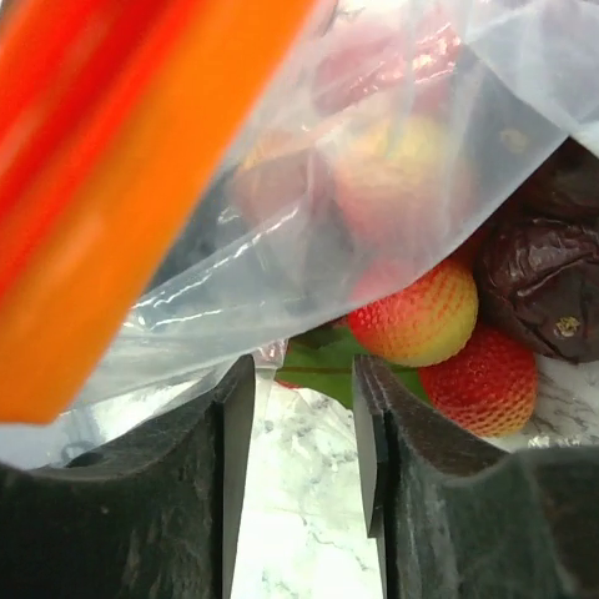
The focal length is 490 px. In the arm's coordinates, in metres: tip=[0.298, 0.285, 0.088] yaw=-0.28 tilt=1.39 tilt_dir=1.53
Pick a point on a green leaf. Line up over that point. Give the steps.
Green leaf: at (316, 367)
Going straight down, the gripper lands at: (332, 368)
Error right in the image ≈ -0.005 m
Error up in the image ≈ 0.002 m
Image right, in the arm's axes = (cos(yaw), sin(yaw)) = (cos(-0.28), sin(-0.28)) = (0.961, -0.276)
Image up, in the arm's axes = (-sin(yaw), cos(yaw)) = (0.276, 0.961)
Move = error right × image right + error up × image up = -0.005 × (0.961, -0.276) + 0.002 × (0.276, 0.961) = (-0.004, 0.003) m
Target = tip + move = (0.298, 0.285) + (-0.004, 0.003) = (0.294, 0.288) m
Distance to move = √((-0.004)² + 0.003²) = 0.005 m
Already lined up (within 0.02 m)? 0.005 < 0.02, so yes
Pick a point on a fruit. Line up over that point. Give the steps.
Fruit: at (482, 387)
Going straight down, the gripper lands at: (332, 368)
Error right in the image ≈ 0.029 m
Error up in the image ≈ -0.006 m
Image right, in the arm's axes = (cos(yaw), sin(yaw)) = (cos(-0.28), sin(-0.28)) = (0.961, -0.276)
Image up, in the arm's axes = (-sin(yaw), cos(yaw)) = (0.276, 0.961)
Move = error right × image right + error up × image up = 0.029 × (0.961, -0.276) + (-0.006) × (0.276, 0.961) = (0.026, -0.014) m
Target = tip + move = (0.298, 0.285) + (0.026, -0.014) = (0.324, 0.271) m
Distance to move = √(0.026² + (-0.014)²) = 0.030 m
Already lined up (within 0.02 m)? 0.030 ≥ 0.02, so no
